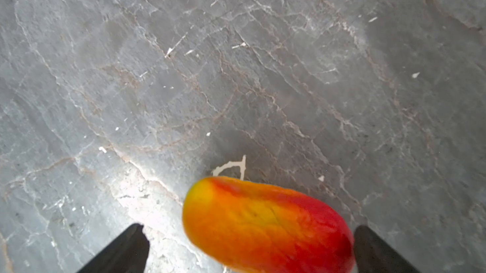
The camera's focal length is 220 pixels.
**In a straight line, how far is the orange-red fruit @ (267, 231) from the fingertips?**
0.007 m

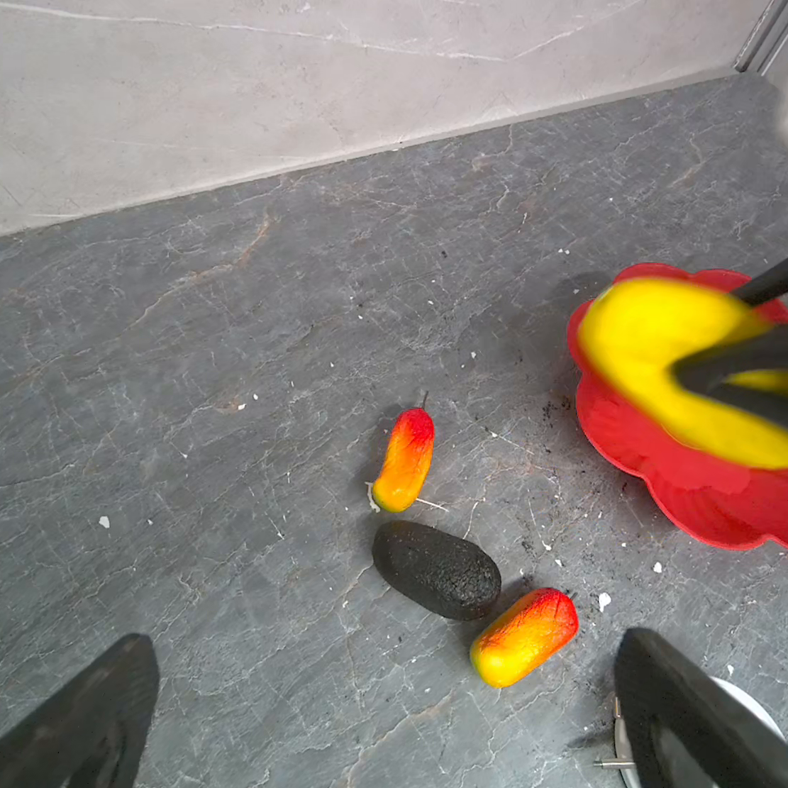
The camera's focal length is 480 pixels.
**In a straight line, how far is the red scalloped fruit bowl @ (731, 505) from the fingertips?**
0.395 m

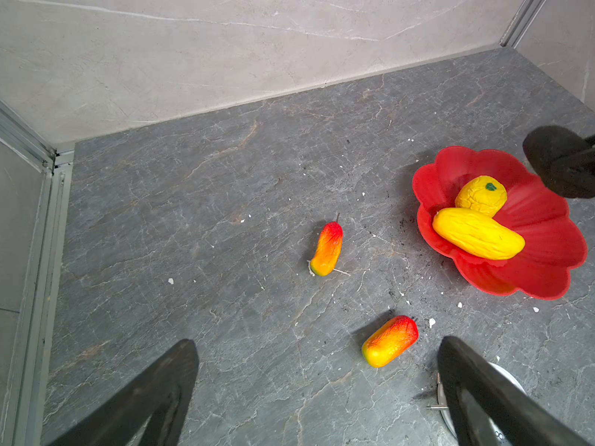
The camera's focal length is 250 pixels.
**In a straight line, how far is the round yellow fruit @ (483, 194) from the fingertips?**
0.402 m

